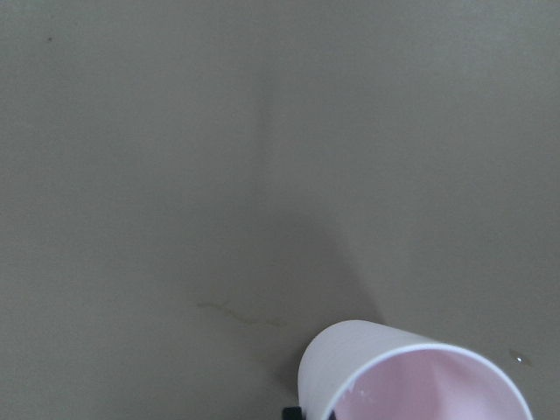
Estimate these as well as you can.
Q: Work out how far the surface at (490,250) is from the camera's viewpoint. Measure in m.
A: around 0.284 m
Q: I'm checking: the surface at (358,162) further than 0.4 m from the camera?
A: nope
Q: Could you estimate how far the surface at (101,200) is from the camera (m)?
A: around 0.264 m
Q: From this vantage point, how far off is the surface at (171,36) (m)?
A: around 0.268 m
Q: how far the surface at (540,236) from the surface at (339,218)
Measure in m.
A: around 0.144 m
